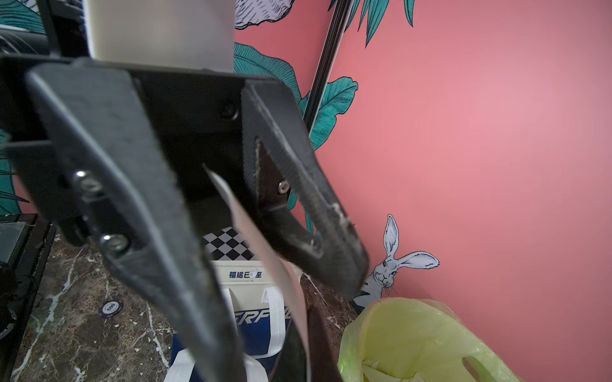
Out of point [54, 99] and point [100, 354], which is closer in? -> Point [54, 99].
Out of the pale green bag-lined bin at [398, 331] and point [295, 335], which is closer in? -> Point [295, 335].
Out of point [455, 34] and point [535, 153], which is closer in? -> Point [535, 153].
How far off is point [281, 167] from whoever took this picture? -> 7.6 cm.
What distance is point [292, 314] from the camera at? -> 7.9 cm.
